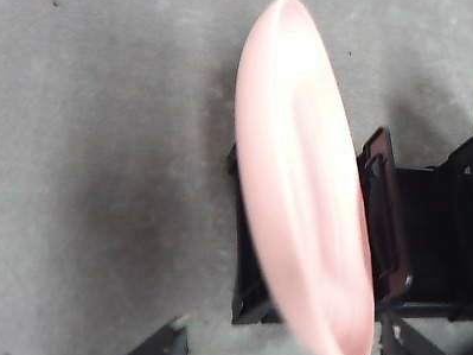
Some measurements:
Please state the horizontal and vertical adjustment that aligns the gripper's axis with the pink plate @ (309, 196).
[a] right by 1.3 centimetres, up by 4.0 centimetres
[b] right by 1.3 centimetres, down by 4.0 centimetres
[b]
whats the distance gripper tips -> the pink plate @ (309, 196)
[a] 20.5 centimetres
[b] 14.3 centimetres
[a]
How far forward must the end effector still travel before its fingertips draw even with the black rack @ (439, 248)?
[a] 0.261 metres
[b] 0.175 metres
[a]
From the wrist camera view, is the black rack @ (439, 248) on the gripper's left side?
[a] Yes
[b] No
[b]
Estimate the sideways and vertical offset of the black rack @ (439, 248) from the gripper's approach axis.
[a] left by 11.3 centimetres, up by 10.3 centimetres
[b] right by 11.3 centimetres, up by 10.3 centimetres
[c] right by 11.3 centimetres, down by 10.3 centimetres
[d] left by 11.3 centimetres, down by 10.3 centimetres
[c]
